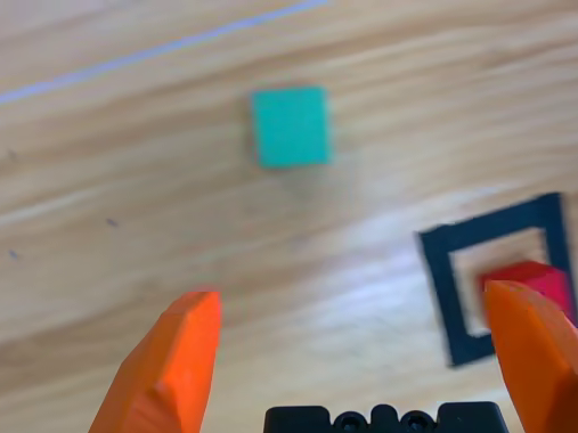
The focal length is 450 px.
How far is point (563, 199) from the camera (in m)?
0.302
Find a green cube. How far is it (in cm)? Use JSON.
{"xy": [290, 116], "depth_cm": 24.4}
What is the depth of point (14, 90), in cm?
27.1
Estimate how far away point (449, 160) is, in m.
0.293
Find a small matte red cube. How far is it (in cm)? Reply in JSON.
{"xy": [544, 278], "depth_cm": 27.2}
